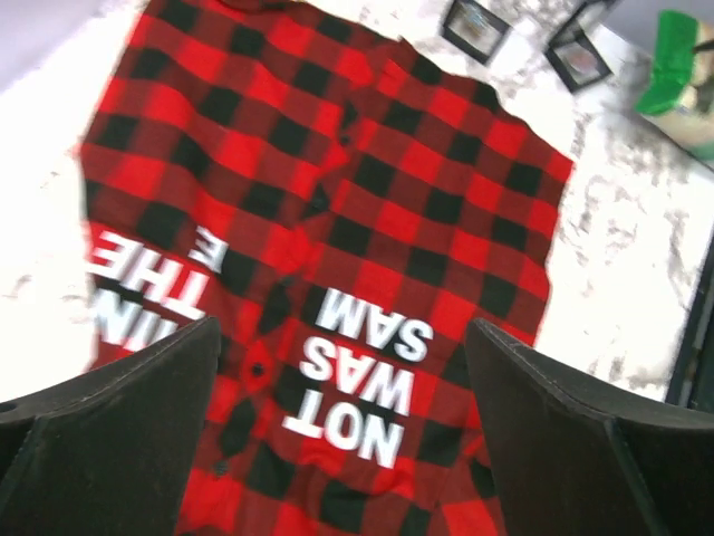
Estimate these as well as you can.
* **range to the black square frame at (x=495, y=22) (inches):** 21.2
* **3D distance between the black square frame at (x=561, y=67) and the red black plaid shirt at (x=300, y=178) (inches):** 14.8
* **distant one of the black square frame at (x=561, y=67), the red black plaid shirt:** black square frame
